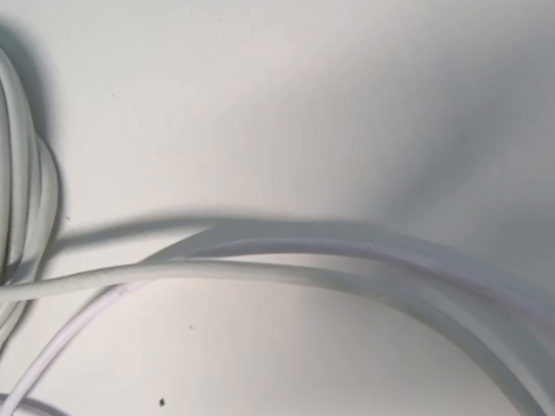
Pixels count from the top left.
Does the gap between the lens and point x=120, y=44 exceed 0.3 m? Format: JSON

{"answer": false}

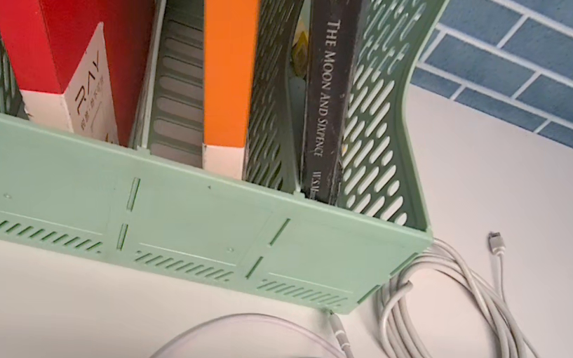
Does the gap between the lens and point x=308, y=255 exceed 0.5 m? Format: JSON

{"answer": false}

